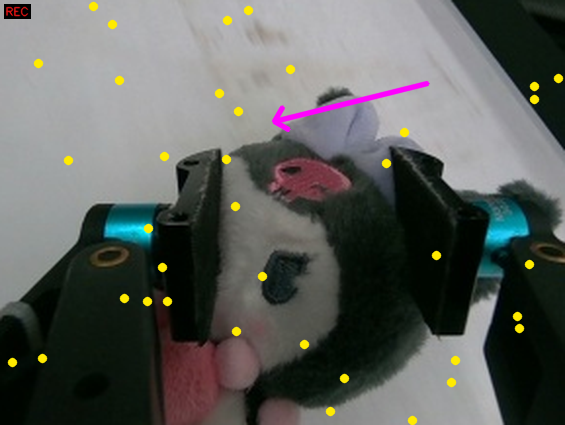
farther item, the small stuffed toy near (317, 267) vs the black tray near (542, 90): The black tray
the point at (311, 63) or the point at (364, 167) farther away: The point at (311, 63)
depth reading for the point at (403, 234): 4 in
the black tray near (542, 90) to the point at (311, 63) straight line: 5 in
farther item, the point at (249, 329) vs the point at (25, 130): The point at (25, 130)
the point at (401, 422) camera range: 6 in
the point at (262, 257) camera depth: 4 in
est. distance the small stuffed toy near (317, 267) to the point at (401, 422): 3 in
